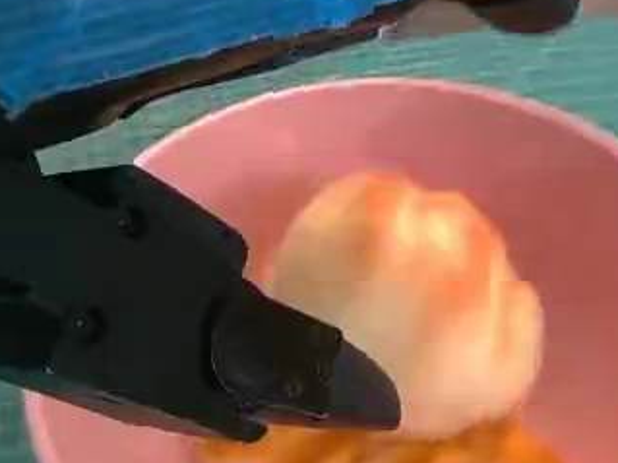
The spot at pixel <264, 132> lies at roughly 26 cm from the camera.
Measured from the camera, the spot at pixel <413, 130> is 28 cm away.
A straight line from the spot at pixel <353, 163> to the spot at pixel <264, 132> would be 4 cm long.
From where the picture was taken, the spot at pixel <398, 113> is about 28 cm away.
